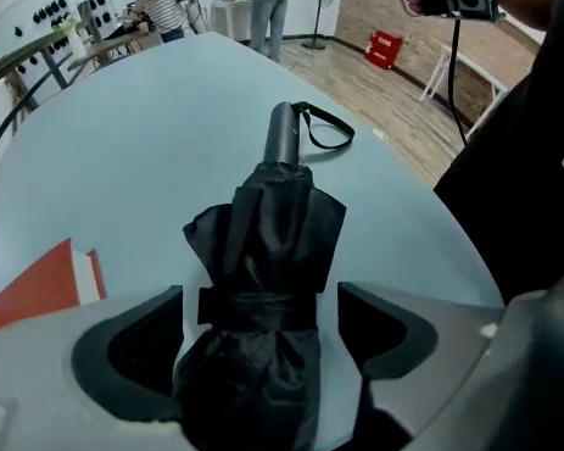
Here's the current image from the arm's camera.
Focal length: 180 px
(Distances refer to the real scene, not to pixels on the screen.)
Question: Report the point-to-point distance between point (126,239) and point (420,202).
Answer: about 33.5 centimeters

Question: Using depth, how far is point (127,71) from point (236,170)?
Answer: about 53.6 centimeters

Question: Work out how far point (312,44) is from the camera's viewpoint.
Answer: about 222.1 centimeters

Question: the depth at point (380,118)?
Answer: about 150.9 centimeters

